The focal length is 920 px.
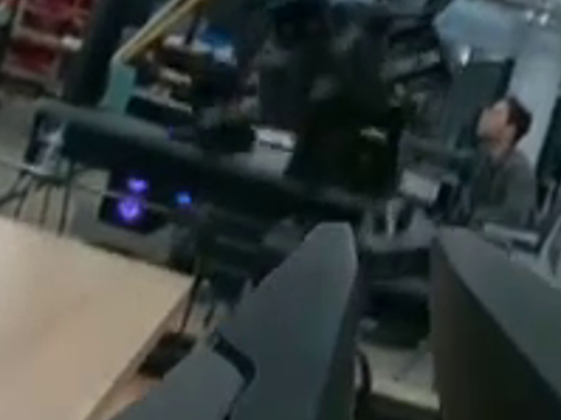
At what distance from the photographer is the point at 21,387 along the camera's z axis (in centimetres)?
36.0

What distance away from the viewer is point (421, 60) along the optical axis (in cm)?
72.1

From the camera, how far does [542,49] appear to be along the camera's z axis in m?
4.246

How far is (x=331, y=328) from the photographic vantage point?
0.258 ft

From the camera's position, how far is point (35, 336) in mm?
410

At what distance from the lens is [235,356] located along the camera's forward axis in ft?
0.244

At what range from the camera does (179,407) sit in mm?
66

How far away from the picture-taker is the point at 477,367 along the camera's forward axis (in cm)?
8.7
